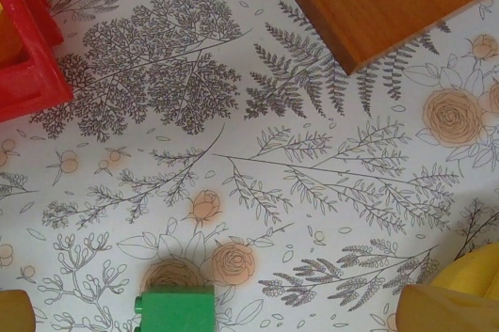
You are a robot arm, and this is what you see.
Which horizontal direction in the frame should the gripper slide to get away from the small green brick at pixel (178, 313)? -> right
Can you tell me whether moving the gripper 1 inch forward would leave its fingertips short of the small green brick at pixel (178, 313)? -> yes
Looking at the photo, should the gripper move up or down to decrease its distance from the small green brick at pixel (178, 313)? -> down
